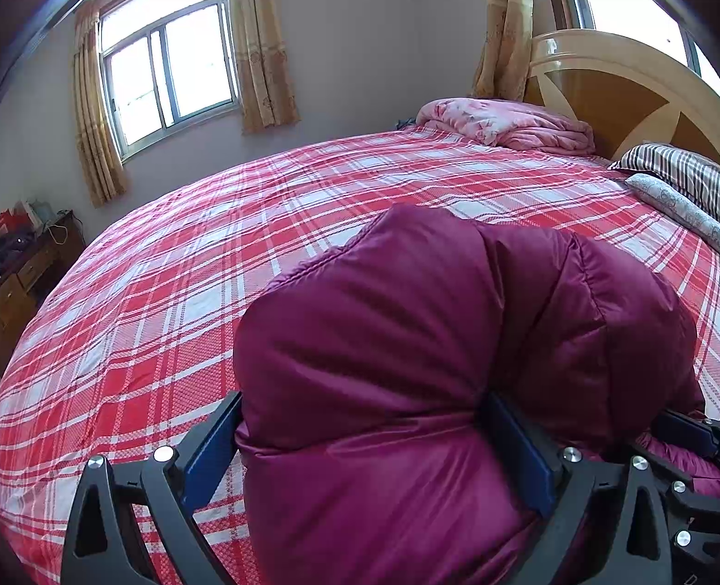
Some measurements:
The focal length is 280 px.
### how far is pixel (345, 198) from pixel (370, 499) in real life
15 inches

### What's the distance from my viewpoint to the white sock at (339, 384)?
white sock not found

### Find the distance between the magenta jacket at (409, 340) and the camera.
3 inches

